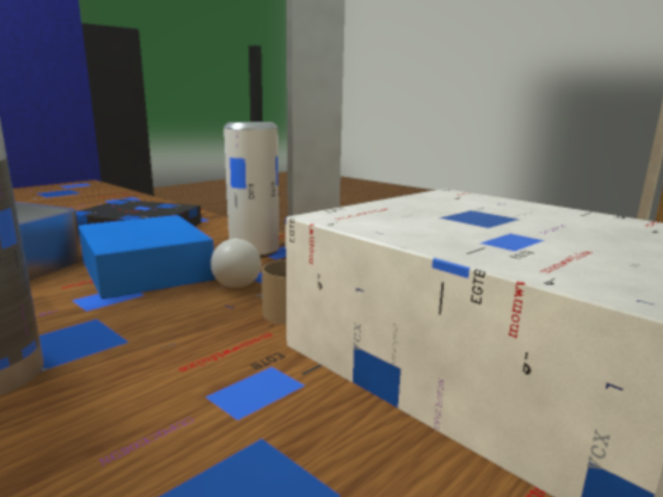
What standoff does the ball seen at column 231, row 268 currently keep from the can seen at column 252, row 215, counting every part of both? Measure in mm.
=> 59 millimeters
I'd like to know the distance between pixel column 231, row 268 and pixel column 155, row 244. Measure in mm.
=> 70 millimeters
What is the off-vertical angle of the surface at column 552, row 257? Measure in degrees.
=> 90 degrees
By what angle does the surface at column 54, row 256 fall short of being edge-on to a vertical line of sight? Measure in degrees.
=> 0 degrees
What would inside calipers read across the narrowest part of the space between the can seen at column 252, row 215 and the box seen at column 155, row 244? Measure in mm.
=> 41 millimeters
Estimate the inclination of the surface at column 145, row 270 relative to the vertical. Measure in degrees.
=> 0 degrees
